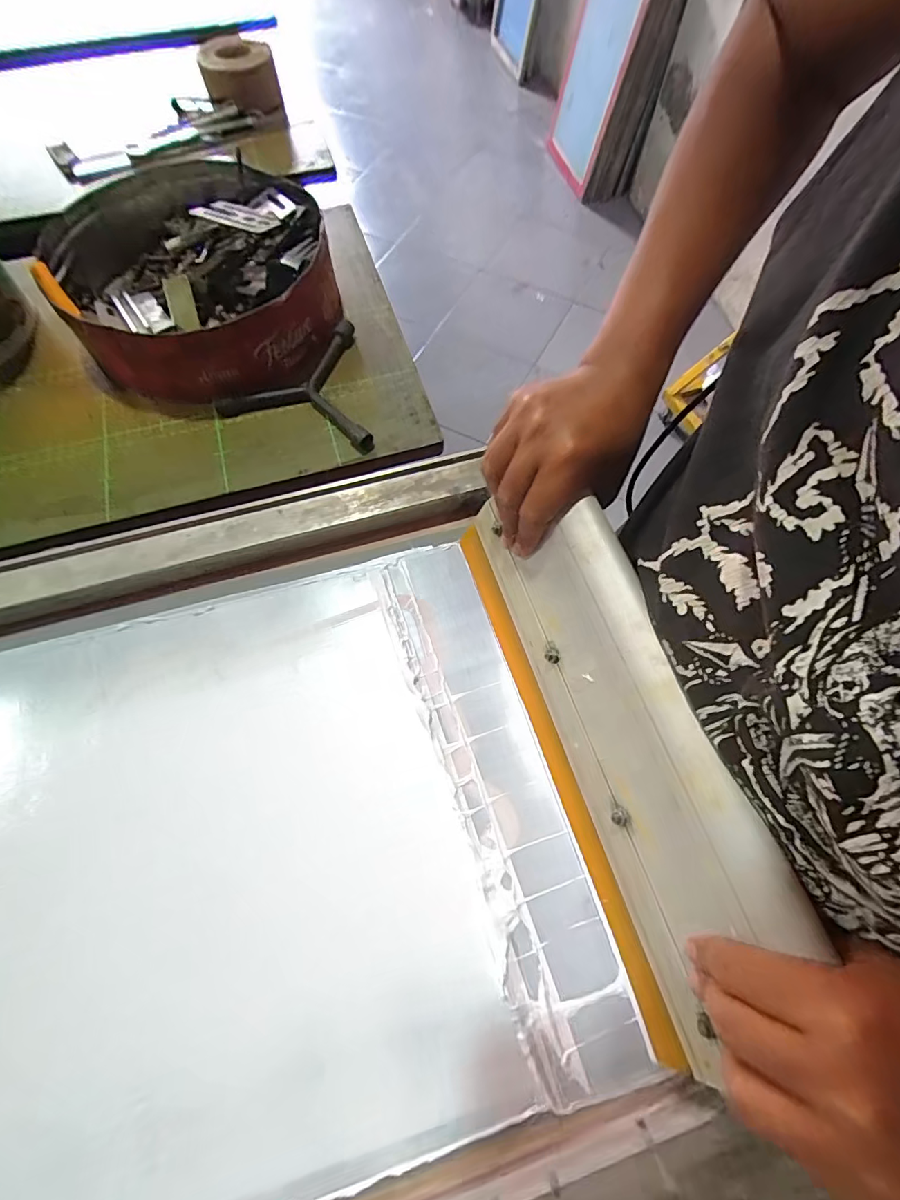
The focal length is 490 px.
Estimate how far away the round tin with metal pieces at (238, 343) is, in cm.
49.7
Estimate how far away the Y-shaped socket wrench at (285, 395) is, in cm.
48.1
